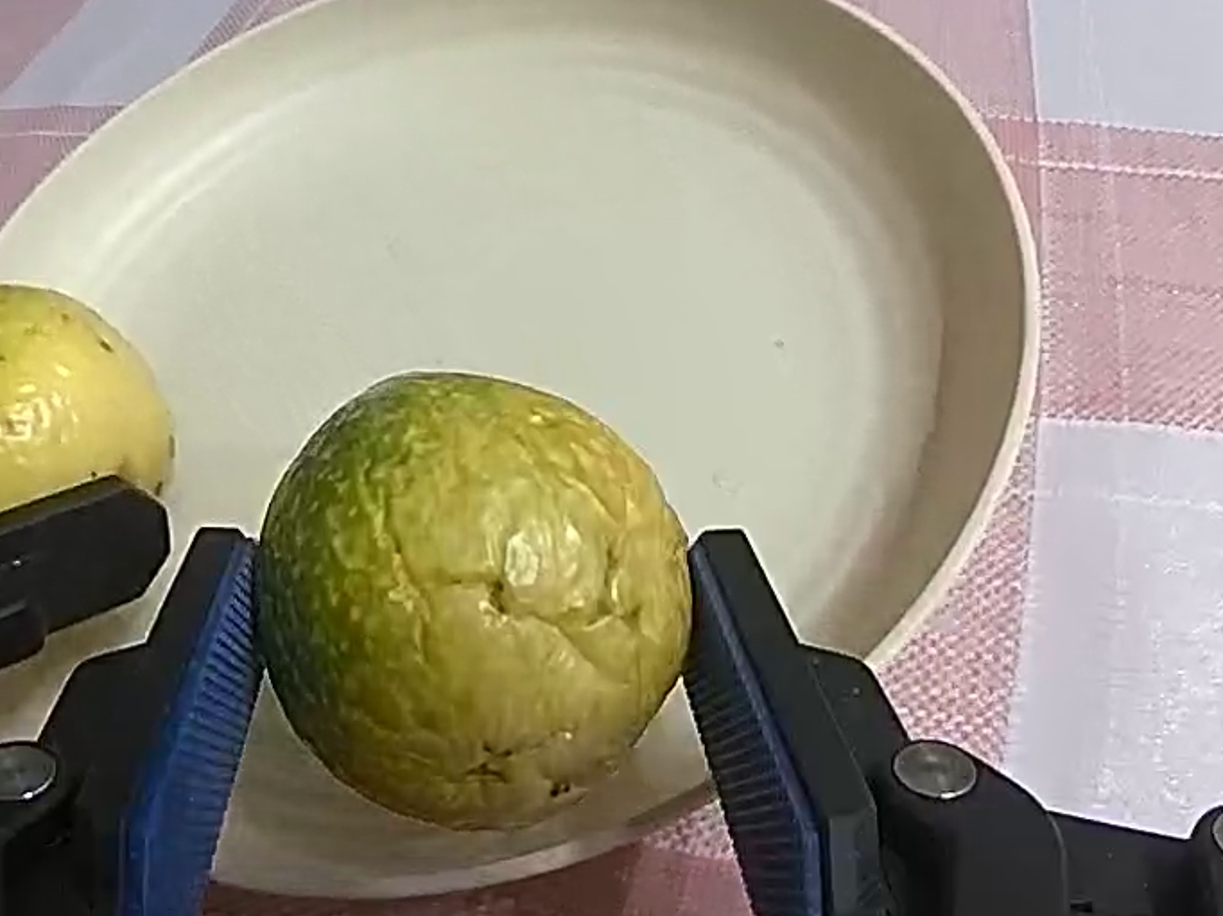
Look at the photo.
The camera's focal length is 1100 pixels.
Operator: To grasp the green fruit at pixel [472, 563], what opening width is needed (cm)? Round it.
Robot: 4
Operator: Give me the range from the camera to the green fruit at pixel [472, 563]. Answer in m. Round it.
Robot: 0.09
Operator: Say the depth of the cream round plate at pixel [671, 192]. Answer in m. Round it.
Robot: 0.21
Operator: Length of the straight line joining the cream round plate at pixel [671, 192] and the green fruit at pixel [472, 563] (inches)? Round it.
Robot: 5
